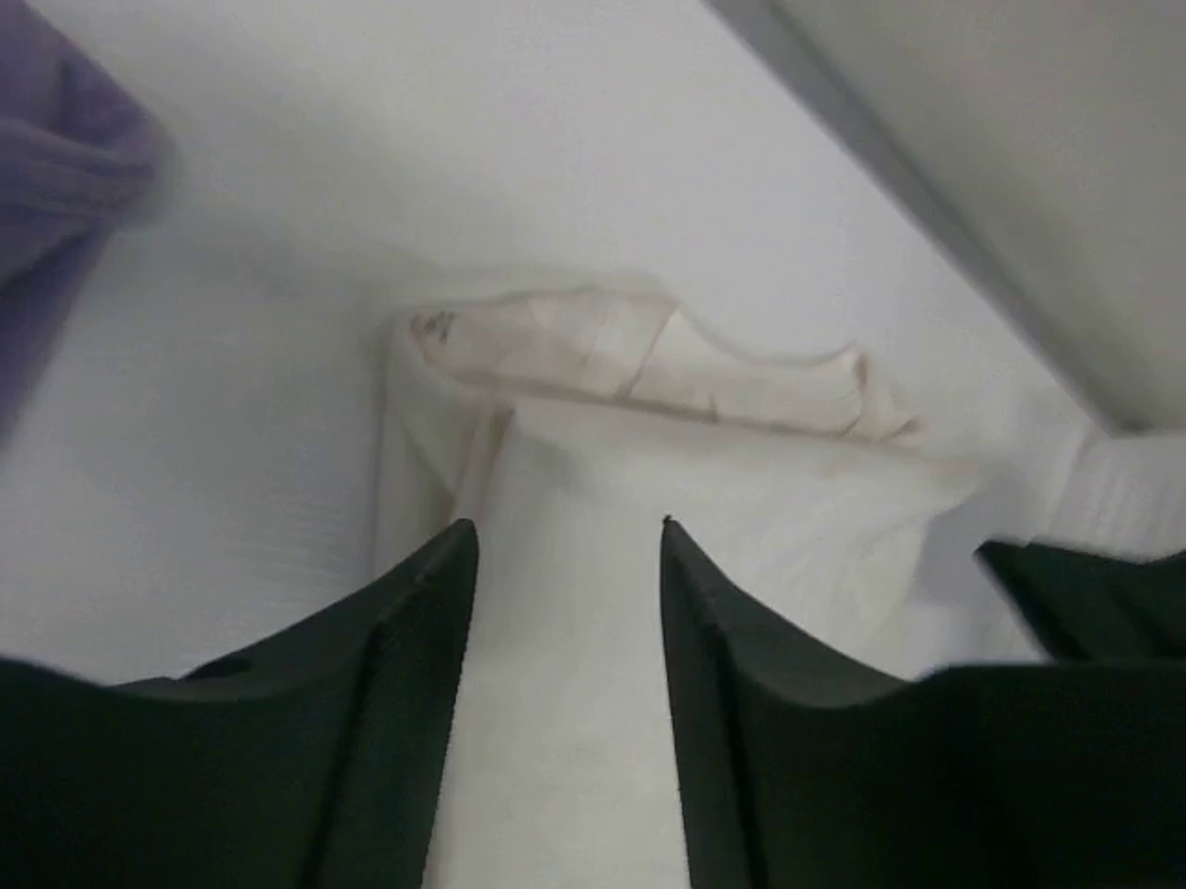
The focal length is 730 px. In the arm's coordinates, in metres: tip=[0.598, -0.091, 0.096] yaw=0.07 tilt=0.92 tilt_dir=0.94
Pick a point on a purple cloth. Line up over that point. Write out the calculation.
Purple cloth: pixel (76, 137)
Where the gripper would land: (401, 462)
Offset right in the image: about -0.068 m
Offset up in the image: about 0.077 m
Image right, in the arm's axes = (cos(yaw), sin(yaw)) = (cos(0.07), sin(0.07)) = (0.998, 0.070)
Image up, in the arm's axes = (-sin(yaw), cos(yaw)) = (-0.070, 0.998)
Move = offset right * image right + offset up * image up = -0.068 * (0.998, 0.070) + 0.077 * (-0.070, 0.998) = (-0.073, 0.072) m
Target = tip + move = (0.598, -0.091) + (-0.073, 0.072) = (0.525, -0.019) m
Length of the move = sqrt((-0.073)^2 + 0.072^2) = 0.103 m
Lined up already (within 0.02 m)? 0.103 >= 0.02, so no
